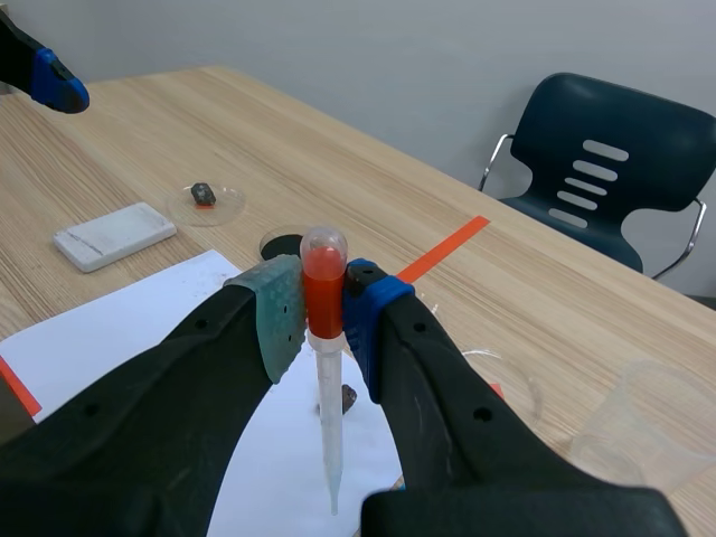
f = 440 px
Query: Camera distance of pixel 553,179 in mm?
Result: 1183 millimetres.
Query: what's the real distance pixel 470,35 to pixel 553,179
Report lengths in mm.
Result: 433 millimetres.
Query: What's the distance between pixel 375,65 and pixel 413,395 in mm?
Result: 1172 millimetres.
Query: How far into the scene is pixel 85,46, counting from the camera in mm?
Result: 1112 millimetres.
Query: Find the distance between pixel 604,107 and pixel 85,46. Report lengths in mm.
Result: 1311 millimetres.
